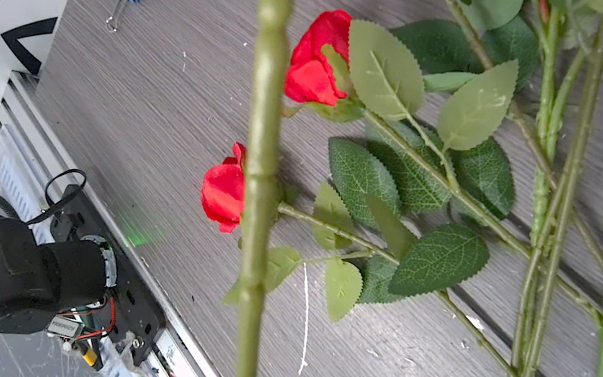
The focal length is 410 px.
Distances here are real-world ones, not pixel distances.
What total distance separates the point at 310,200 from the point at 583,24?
17.4 centimetres

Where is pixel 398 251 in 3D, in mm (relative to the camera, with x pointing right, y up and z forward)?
(53, -34, 245)

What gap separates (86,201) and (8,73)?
0.251 m

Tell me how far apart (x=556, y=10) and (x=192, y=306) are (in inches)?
12.54

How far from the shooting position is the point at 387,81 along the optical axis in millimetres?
233

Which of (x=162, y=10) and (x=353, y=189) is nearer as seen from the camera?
(x=353, y=189)

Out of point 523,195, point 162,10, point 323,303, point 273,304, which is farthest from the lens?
point 162,10

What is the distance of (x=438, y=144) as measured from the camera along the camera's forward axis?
258mm

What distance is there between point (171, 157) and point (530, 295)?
291mm

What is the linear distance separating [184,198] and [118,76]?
155 millimetres

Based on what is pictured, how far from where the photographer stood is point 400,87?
9.24 inches

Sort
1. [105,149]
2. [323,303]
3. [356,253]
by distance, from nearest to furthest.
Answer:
[356,253], [323,303], [105,149]

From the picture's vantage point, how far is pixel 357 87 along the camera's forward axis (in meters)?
0.234

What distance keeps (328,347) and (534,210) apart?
154 mm

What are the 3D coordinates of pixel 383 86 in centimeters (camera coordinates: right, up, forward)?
(4.3, 5.2, 23.2)

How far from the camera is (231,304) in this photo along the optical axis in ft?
1.106

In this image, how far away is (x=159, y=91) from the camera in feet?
1.254

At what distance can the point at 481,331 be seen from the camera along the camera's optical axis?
0.252m

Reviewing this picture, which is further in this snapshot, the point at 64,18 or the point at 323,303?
the point at 64,18

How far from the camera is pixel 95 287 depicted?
1.230ft

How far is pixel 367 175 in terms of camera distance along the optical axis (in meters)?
0.271

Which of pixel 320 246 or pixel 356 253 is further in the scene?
pixel 320 246

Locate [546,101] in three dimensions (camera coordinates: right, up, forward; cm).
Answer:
(12.2, 4.1, 22.8)
